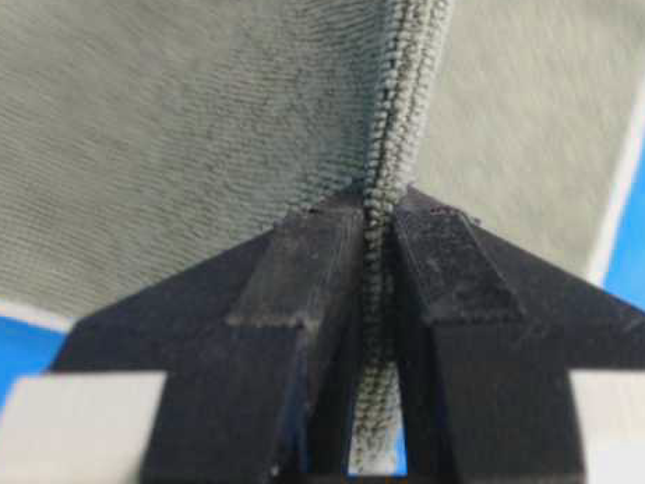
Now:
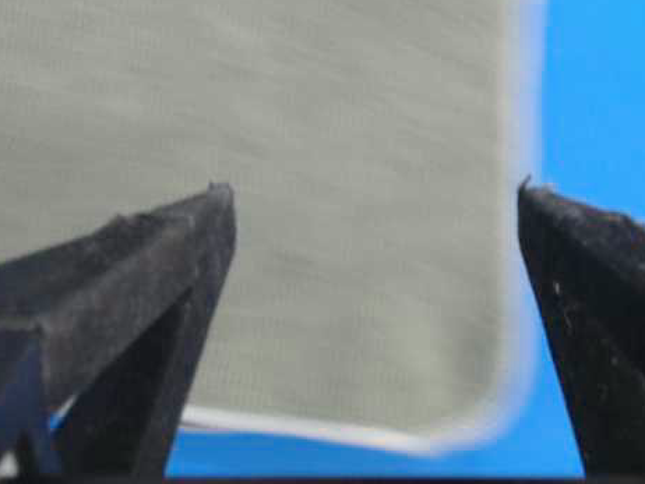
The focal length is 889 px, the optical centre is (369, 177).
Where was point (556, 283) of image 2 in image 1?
on the gripper
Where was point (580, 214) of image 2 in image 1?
on the gripper
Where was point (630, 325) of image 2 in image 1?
on the gripper
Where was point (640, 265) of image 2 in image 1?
on the gripper
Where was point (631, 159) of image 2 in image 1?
out of view
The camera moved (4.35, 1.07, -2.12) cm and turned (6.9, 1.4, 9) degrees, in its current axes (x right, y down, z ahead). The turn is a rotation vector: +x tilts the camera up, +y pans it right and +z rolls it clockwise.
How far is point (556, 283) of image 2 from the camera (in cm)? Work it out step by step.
Same point in image 1: it moves with the camera, so can't triangulate
Estimated depth ~ 13.3 cm
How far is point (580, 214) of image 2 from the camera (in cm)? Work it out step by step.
Same point in image 1: it moves with the camera, so can't triangulate
Estimated depth ~ 13.1 cm
